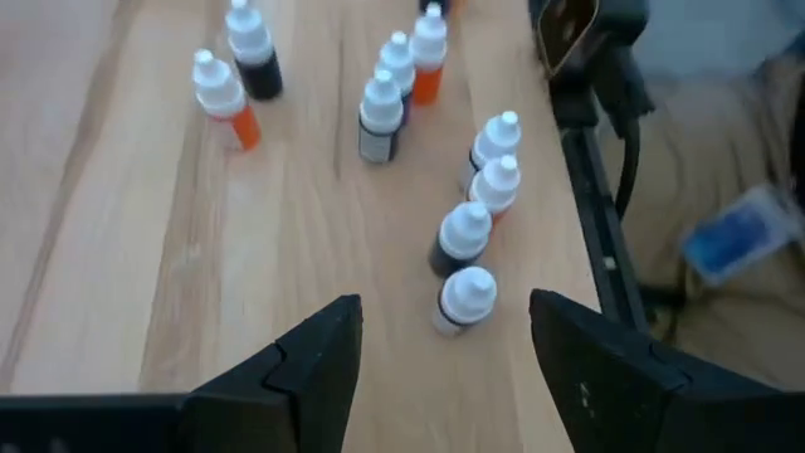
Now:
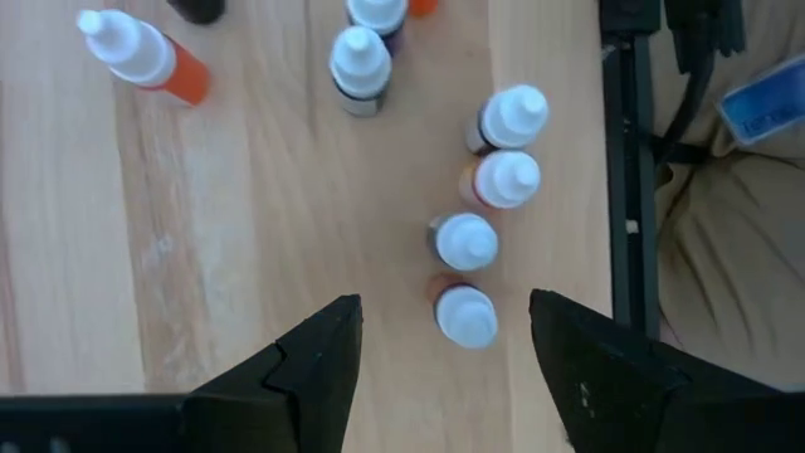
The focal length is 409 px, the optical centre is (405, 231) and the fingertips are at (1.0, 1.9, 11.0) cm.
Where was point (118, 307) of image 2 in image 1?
[134, 306]
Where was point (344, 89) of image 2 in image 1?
[367, 126]
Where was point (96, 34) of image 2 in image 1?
[204, 62]
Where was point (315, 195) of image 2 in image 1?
[333, 220]
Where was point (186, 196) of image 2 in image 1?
[223, 214]
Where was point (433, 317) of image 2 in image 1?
[436, 330]
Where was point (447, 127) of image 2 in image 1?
[444, 178]
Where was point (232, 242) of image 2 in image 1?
[254, 254]
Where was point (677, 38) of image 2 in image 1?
[611, 117]
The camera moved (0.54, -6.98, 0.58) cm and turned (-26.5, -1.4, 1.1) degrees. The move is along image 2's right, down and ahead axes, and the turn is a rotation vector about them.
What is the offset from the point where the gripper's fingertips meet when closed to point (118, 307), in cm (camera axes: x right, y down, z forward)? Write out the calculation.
Match in image 1: (134, 306)
Lens distortion: small
Corrected for the turn = (134, 306) rotated by (26.5, 1.4, -1.1) degrees = (142, 118)
Disparity in y = 118 - 307 = -189 px
Pixels from centre = 118 - 231 = -113 px
Depth = (focal length × move down - pixels from centre × move ahead) / disparity = (409 × (-6.98) - (-113) × 0.58) / (-189) = (-2854.82 - (-65.54)) / (-189) = -2789.28 / (-189) = 14.8 cm
Right of the camera ≈ -10.6 cm
Down from the camera ≈ 2.8 cm
Offset = (right, down, depth) - fingertips = (-10.6, 2.8, 14.8) - (1.0, 1.9, 11.0) = (-11.6, 0.9, 3.8) cm
Is that point where the fingertips would close? no
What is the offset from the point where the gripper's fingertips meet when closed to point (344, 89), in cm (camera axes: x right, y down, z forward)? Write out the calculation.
Match in image 1: (367, 126)
Lens distortion: small
Corrected for the turn = (367, 126) rotated by (26.5, 1.4, -1.1) degrees = (363, -122)
Disparity in y = -122 - 89 = -211 px
Pixels from centre = -122 - 231 = -353 px
Depth = (focal length × move down - pixels from centre × move ahead) / disparity = (409 × (-6.98) - (-353) × 0.58) / (-211) = (-2854.82 - (-204.74)) / (-211) = -2650.08 / (-211) = 12.6 cm
Right of the camera = (x - centre x) × depth / focal length = (344 - 405) × 12.6 / 409 = -1.9 cm
Down from the camera = (y - centre y) × depth / focal length = (89 - 231) × 12.6 / 409 = -4.4 cm
Offset = (right, down, depth) - fingertips = (-1.9, -4.4, 12.6) - (1.0, 1.9, 11.0) = (-2.9, -6.3, 1.6) cm
Is that point where the fingertips would close? no
